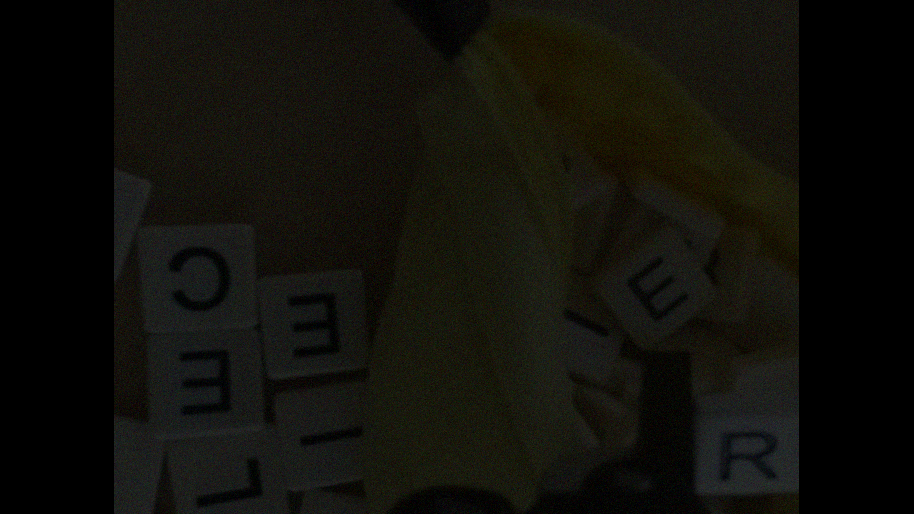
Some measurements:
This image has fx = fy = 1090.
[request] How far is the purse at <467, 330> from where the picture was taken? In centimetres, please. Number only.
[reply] 17.3
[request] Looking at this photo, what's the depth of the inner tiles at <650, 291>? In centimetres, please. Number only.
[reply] 20.2
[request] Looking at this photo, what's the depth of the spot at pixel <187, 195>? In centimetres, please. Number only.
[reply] 21.1
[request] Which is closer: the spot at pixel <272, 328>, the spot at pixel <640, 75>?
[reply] spot at pixel <640, 75>
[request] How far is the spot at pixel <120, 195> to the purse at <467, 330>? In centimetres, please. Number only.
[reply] 7.1
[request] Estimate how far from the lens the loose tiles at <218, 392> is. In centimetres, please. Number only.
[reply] 21.0
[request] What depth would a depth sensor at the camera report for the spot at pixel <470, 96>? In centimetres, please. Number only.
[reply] 16.9
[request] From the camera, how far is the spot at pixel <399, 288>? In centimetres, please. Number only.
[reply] 18.9
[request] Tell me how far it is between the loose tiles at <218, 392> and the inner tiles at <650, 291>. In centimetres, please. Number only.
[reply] 8.0
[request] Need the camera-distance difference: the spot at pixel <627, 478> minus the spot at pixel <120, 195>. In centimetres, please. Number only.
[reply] -8.5
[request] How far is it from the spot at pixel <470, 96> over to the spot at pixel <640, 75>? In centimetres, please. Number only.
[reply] 3.0
